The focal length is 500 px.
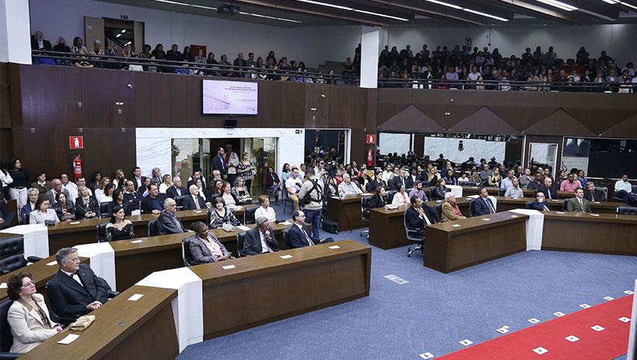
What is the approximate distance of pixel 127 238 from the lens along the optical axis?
773 cm

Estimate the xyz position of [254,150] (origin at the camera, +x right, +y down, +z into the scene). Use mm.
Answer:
(-2002, -930, 15633)

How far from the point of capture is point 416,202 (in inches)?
383

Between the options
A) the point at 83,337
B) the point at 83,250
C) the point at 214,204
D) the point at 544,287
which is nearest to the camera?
the point at 83,337

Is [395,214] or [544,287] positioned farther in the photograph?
[395,214]

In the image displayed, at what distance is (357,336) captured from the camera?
6.22 metres

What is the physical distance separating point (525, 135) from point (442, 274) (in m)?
10.2

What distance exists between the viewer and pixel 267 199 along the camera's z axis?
8.91 metres

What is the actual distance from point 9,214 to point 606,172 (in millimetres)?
17598

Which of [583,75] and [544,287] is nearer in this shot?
[544,287]

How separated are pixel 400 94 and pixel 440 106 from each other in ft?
4.84

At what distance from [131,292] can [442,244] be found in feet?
18.0

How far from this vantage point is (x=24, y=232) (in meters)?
7.36

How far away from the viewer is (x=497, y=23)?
20516 millimetres

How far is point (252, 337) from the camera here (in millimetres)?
6109

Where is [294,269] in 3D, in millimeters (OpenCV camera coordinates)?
(-322, 1202, 6680)

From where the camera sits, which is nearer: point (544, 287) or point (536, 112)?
point (544, 287)

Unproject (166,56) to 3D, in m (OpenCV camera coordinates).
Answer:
(-4.79, -3.88, 15.65)

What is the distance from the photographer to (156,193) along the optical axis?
32.8ft

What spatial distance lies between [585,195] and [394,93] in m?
7.25

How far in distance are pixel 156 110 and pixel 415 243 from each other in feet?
24.6

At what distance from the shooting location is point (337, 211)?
11.8 metres

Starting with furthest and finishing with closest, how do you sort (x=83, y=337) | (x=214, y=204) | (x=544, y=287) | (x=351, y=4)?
(x=351, y=4), (x=214, y=204), (x=544, y=287), (x=83, y=337)
